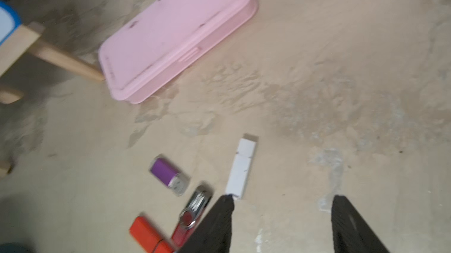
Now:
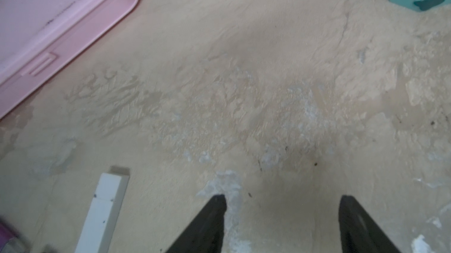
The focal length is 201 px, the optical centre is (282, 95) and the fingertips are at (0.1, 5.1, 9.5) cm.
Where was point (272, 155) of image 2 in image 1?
[366, 141]
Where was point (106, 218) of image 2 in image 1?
[246, 168]
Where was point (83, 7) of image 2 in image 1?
[225, 15]
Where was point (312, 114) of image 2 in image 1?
[399, 116]
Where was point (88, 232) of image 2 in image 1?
[234, 176]
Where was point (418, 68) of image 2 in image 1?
out of view
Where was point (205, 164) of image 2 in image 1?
[315, 141]
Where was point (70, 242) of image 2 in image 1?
[218, 181]
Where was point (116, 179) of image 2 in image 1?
[251, 143]
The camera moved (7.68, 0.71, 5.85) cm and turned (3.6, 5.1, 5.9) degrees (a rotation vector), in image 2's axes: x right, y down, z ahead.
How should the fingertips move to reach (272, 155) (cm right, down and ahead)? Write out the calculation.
Match in image 1: (366, 141)
Lens distortion: small
Without the rotation = (366, 141) rotated by (-3.6, -5.1, -5.9) degrees = (352, 145)
Shift in x = 352 - 272 = 80 px
Pixels from centre = 352 - 282 = 70 px
Depth = (focal length * move right - pixels from centre * move ahead) / shift = (201 * 7.68 - 70 * 5.85) / 80 = (1543.68 - 409.5) / 80 = 1134.18 / 80 = 14.2 cm
Right of the camera ≈ -0.7 cm
Down from the camera ≈ 3.9 cm
Offset = (right, down, depth) - fingertips = (-0.7, 3.9, 14.2) - (0.1, 5.1, 9.5) = (-0.8, -1.2, 4.7) cm
Would the fingertips close on that exact spot? no
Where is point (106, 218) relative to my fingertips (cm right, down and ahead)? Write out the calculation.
Match in image 1: (246, 168)
Lens distortion: small
Without the rotation = (246, 168) rotated by (-3.6, -5.1, -5.9) degrees = (235, 189)
Shift in x = 235 - 106 = 129 px
Pixels from centre = 235 - 282 = -47 px
Depth = (focal length * move right - pixels from centre * move ahead) / shift = (201 * 7.68 - (-47) * 5.85) / 129 = (1543.68 - (-274.95)) / 129 = 1818.63 / 129 = 14.1 cm
Right of the camera ≈ -12.4 cm
Down from the camera ≈ 8.1 cm
Offset = (right, down, depth) - fingertips = (-12.4, 8.1, 14.1) - (0.1, 5.1, 9.5) = (-12.5, 3.0, 4.6) cm
Would the fingertips close on that exact spot? no
